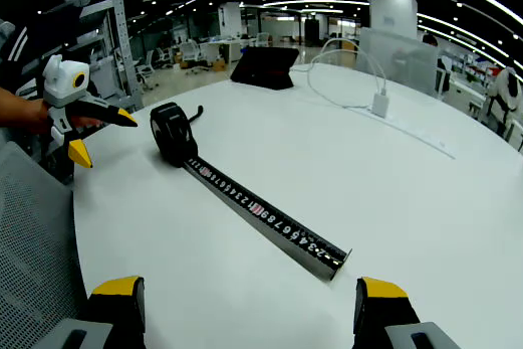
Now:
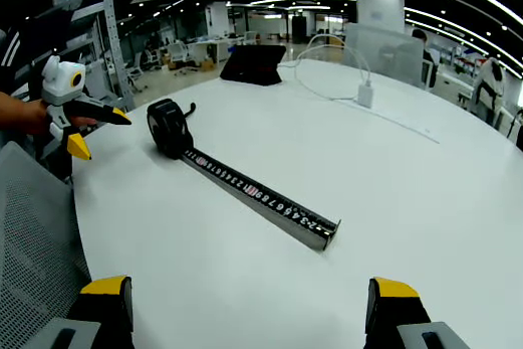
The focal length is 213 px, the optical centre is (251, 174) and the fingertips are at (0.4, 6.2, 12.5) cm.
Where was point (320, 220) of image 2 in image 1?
[329, 248]
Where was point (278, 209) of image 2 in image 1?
[285, 232]
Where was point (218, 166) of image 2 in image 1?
[222, 178]
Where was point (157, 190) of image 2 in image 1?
[157, 200]
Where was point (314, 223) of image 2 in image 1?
[323, 251]
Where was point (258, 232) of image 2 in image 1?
[260, 249]
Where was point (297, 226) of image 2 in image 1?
[305, 254]
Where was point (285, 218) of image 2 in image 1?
[292, 243]
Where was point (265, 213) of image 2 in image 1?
[270, 235]
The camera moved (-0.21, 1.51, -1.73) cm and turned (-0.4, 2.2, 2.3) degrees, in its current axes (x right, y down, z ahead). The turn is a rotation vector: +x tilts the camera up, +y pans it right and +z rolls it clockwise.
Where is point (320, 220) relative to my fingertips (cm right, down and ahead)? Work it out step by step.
Match in image 1: (329, 248)
Lens distortion: too large to triangulate
Depth by eye ≈ 18.9 cm
Right of the camera ≈ 6.5 cm
Down from the camera ≈ 4.3 cm
From the fingertips = (right, down, depth) − fingertips = (6.5, 4.3, 18.9) − (0.4, 6.2, 12.5) = (6.1, -1.9, 6.4) cm
Between the fingers? no
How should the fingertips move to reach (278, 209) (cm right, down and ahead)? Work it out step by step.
Match in image 1: (285, 232)
Lens distortion: small
With the camera's turn undone = (285, 232) rotated by (0.4, -2.2, -2.3) degrees = (279, 229)
Parallax in y = 229 − 209 = 20 px
Pixels from centre = 229 − 174 = 55 px
Depth = (focal length × move down − pixels from centre × move ahead) ÷ parallax = (213 × 1.51 − 55 × (-1.73)) ÷ 20 = (321.63 − (-95.15)) ÷ 20 = 416.78 ÷ 20 = 20.8 cm
Right of the camera = (x − centre x) × depth ÷ focal length = (278 − 251) × 20.8 ÷ 213 = 2.6 cm
Down from the camera = (y − centre y) × depth ÷ focal length = (209 − 174) × 20.8 ÷ 213 = 3.4 cm
From the fingertips = (right, down, depth) − fingertips = (2.6, 3.4, 20.8) − (0.4, 6.2, 12.5) = (2.2, -2.8, 8.3) cm
Between the fingers? no
